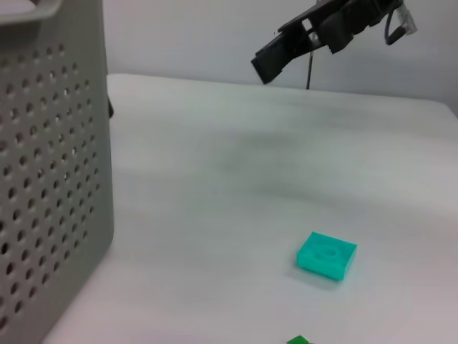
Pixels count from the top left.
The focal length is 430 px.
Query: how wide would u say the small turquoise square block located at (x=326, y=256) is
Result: 1.2 inches
